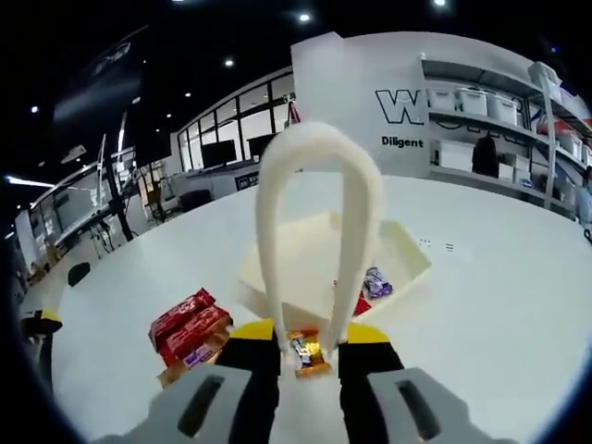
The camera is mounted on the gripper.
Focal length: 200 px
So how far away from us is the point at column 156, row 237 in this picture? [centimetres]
Approximately 41 cm.
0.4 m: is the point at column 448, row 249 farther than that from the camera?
No.
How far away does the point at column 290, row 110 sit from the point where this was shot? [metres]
Approximately 2.22 m.
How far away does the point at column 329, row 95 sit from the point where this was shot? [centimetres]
Approximately 205 cm.
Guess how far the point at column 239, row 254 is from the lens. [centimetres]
Approximately 30 cm.
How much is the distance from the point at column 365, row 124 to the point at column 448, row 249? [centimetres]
Approximately 225 cm.
